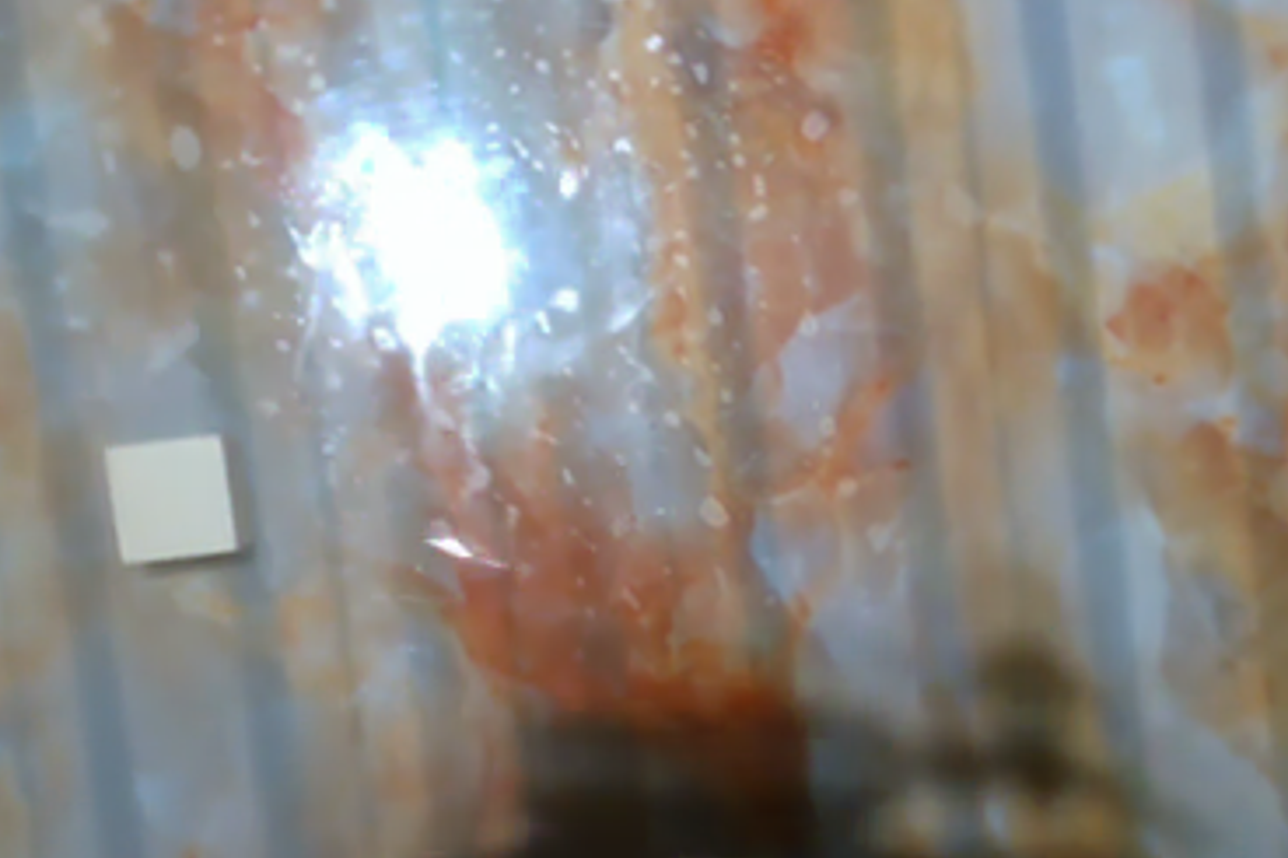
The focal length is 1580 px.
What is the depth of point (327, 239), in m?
0.423
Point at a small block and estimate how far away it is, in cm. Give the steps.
Position in the image: (169, 474)
Edges: (112, 510), (229, 491)
Apparent size = √((229 - 112)² + (510 - 491)²) = 119 px
Real size ≈ 3.0 cm
Distance from the camera = focal length × real size / apparent size = 1580 × 3.0 / 119 = 39.8 cm
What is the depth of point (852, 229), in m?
0.420
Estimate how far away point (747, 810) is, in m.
0.429
